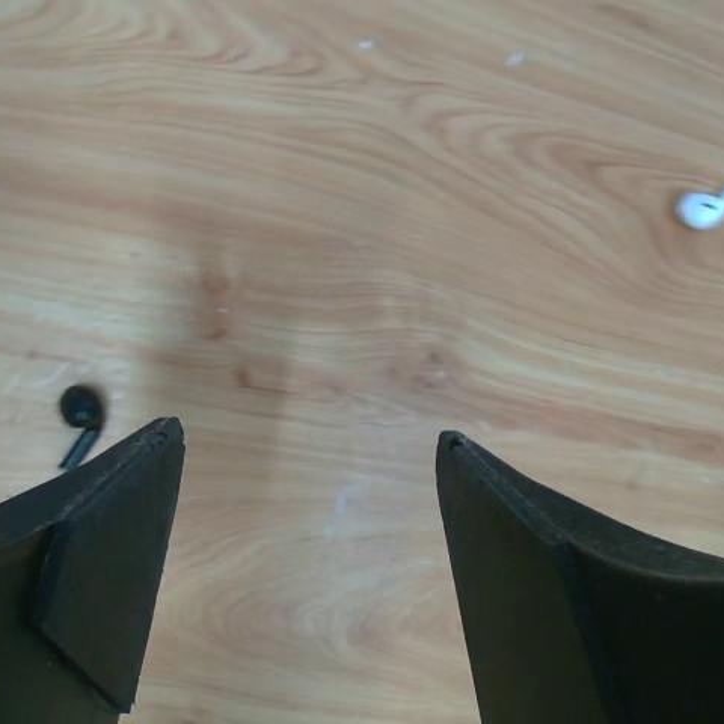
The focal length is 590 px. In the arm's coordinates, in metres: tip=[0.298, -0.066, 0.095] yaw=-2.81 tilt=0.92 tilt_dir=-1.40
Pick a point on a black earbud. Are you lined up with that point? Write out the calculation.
Black earbud: pixel (82, 406)
Spot straight below the gripper: (266, 420)
Error right in the image: about -0.068 m
Error up in the image: about 0.005 m
Image right, in the arm's axes = (cos(yaw), sin(yaw)) = (cos(-2.81), sin(-2.81)) = (-0.946, -0.326)
Image up, in the arm's axes = (-sin(yaw), cos(yaw)) = (0.326, -0.946)
Move = error right * image right + error up * image up = -0.068 * (-0.946, -0.326) + 0.005 * (0.326, -0.946) = (0.066, 0.017) m
Goal = tip + move = (0.298, -0.066) + (0.066, 0.017) = (0.364, -0.049) m
Length of the move = sqrt(0.066^2 + 0.017^2) = 0.068 m
Lined up (within 0.02 m)? 0.068 >= 0.02, so no
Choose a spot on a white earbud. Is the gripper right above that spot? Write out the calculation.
White earbud: pixel (702, 211)
Spot straight below the gripper: (266, 420)
Error right in the image: about 0.189 m
Error up in the image: about 0.094 m
Image right, in the arm's axes = (cos(yaw), sin(yaw)) = (cos(-2.81), sin(-2.81)) = (-0.946, -0.326)
Image up, in the arm's axes = (-sin(yaw), cos(yaw)) = (0.326, -0.946)
Move = error right * image right + error up * image up = 0.189 * (-0.946, -0.326) + 0.094 * (0.326, -0.946) = (-0.148, -0.151) m
Goal = tip + move = (0.298, -0.066) + (-0.148, -0.151) = (0.150, -0.217) m
Length of the move = sqrt((-0.148)^2 + (-0.151)^2) = 0.211 m
Lined up (within 0.02 m)? 0.211 >= 0.02, so no
